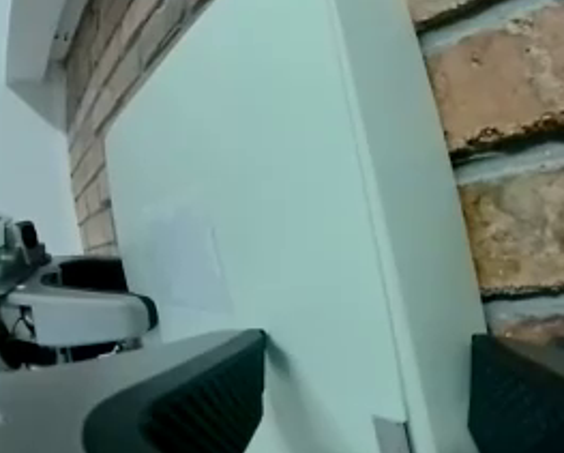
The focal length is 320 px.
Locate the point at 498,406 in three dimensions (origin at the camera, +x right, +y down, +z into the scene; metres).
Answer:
(0.052, 0.049, 0.067)

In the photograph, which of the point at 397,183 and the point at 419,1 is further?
the point at 419,1

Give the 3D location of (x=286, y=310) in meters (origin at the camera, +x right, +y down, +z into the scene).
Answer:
(0.001, 0.026, 0.101)

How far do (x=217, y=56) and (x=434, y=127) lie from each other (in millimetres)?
78

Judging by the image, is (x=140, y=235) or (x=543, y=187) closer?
(x=543, y=187)

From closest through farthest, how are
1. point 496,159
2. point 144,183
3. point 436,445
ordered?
point 436,445
point 496,159
point 144,183

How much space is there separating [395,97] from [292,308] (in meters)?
0.07

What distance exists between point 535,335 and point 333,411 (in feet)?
0.28

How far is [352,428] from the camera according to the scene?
0.09 metres

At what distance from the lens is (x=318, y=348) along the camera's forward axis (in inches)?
3.64

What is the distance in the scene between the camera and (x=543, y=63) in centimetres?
8.0

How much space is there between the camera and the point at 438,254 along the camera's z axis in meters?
0.08

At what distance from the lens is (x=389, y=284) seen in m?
0.07

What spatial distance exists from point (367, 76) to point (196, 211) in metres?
0.08

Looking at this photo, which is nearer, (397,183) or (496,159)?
(397,183)

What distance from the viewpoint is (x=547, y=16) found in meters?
0.07

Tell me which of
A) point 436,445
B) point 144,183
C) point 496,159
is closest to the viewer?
point 436,445

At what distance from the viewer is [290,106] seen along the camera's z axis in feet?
0.28

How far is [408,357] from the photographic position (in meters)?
0.07

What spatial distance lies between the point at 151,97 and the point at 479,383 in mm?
166

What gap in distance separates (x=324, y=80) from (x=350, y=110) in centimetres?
1.1

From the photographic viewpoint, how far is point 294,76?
0.271 feet

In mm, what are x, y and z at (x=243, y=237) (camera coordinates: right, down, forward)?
(-13, 4, 108)
